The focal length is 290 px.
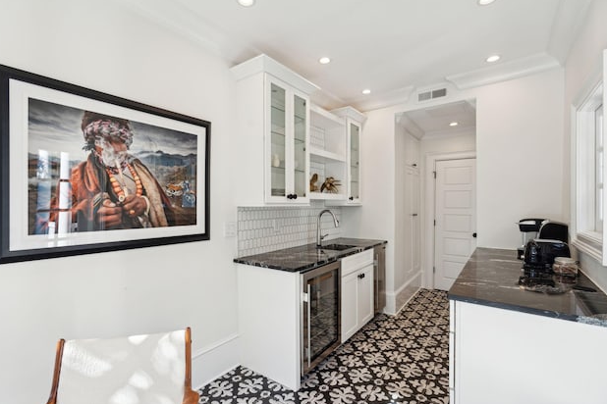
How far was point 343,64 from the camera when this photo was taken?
285cm

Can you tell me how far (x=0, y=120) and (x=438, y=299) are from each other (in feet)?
15.9

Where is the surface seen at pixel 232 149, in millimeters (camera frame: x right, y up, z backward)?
(-623, 457, -2511)

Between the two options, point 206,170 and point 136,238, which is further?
point 206,170

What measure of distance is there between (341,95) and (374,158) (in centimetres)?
92

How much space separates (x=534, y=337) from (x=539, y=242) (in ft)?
3.41

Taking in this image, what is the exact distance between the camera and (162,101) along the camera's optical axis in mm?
2005

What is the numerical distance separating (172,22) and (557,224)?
11.0 feet

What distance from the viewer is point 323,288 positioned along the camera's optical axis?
256 centimetres

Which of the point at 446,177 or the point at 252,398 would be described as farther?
the point at 446,177

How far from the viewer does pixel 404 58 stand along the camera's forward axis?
275 centimetres

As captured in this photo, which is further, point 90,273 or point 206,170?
point 206,170

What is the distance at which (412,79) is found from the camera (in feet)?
10.6

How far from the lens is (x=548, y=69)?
2.79 m

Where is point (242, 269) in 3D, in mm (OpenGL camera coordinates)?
(-541, -590, -2520)

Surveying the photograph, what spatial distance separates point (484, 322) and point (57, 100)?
248cm

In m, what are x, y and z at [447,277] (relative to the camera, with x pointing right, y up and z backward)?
(2.32, -1.23, -4.70)

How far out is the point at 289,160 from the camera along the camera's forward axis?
2647 millimetres

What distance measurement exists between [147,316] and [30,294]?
25.9 inches

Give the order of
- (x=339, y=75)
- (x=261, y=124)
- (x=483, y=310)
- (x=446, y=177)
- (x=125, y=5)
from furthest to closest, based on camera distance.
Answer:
(x=446, y=177) > (x=339, y=75) > (x=261, y=124) > (x=125, y=5) > (x=483, y=310)

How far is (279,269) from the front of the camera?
7.38 feet

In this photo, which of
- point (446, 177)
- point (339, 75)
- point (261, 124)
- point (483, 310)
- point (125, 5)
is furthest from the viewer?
point (446, 177)

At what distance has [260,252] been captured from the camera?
279 centimetres
